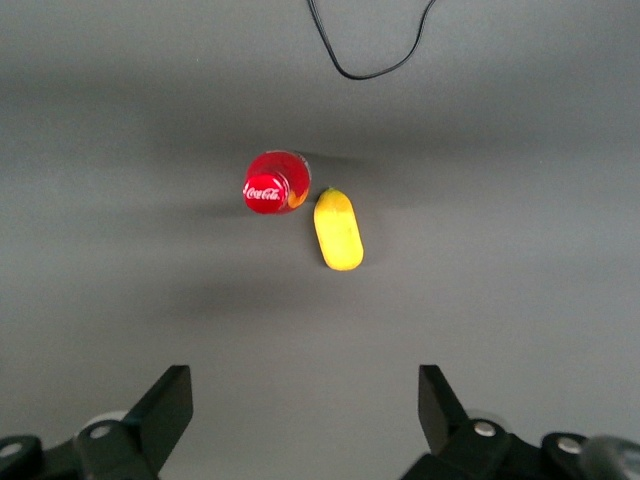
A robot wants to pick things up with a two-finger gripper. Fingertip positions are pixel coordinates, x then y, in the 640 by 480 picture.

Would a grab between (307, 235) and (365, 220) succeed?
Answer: Yes

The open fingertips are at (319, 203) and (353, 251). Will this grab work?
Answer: No

